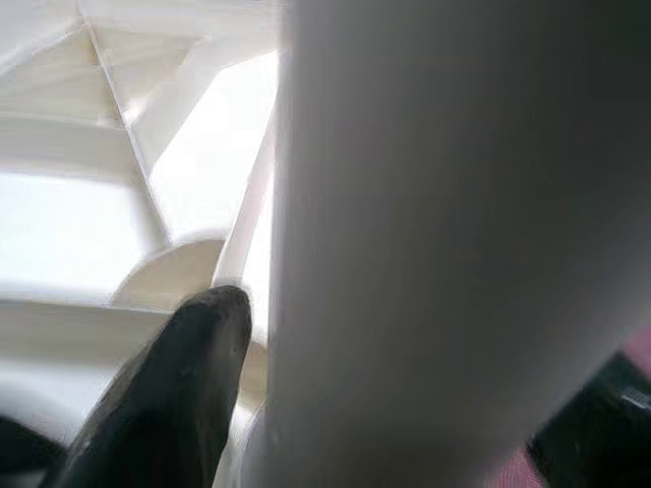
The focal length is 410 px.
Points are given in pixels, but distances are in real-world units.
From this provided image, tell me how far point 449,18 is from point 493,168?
0.086 ft

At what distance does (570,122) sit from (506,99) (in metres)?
0.01

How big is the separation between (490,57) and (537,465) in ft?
0.23

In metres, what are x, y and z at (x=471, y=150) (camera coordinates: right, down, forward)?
(0.026, -0.016, 0.072)

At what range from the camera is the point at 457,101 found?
0.07 meters

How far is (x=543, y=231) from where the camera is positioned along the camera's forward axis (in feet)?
0.24

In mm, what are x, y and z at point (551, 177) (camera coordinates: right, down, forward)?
(37, -10, 68)

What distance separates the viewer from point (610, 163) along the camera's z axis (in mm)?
63

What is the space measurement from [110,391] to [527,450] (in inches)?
2.81

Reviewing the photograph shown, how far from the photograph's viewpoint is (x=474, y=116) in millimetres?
70

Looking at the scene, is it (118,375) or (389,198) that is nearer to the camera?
(118,375)

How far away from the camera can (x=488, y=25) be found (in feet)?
0.21

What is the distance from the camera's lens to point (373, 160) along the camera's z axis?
0.09m

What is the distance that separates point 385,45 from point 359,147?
0.071ft

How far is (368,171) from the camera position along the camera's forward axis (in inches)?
3.58

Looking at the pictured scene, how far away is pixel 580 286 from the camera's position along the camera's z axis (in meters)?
0.08

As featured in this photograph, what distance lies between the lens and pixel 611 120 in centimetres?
5.5

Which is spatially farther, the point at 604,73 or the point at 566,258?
the point at 566,258

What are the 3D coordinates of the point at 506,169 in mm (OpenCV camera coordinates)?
(31, -12, 70)
